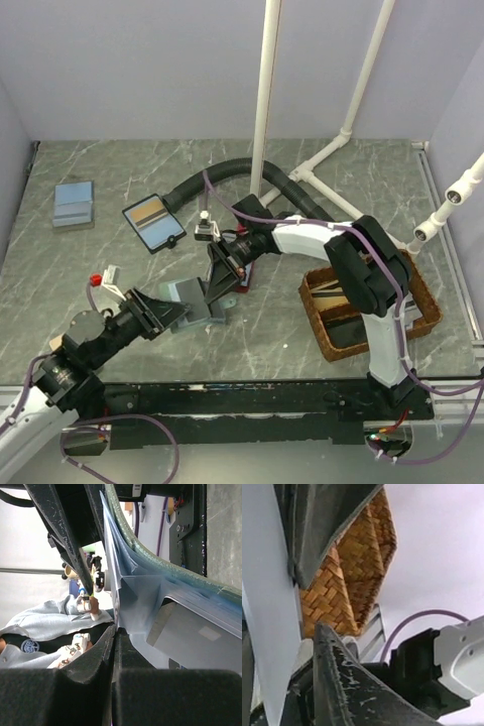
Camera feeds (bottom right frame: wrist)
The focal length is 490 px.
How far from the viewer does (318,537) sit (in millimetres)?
191

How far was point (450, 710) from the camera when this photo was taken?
531 millimetres

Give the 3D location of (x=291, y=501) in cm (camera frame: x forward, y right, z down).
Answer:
(17.7, -2.7, -3.8)

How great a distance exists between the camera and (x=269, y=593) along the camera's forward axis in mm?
157

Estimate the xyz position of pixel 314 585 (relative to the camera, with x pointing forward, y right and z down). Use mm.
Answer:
(432, -44, -18)

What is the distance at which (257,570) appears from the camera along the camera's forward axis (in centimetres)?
14.6

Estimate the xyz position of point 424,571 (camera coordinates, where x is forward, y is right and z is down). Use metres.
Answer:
(0.835, 0.100, -0.057)

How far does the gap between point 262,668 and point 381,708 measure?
6.8 centimetres

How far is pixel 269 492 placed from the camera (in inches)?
6.39

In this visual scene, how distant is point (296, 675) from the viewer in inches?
19.53

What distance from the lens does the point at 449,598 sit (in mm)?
837

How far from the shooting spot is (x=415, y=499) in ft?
2.658

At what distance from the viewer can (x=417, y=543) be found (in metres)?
0.827
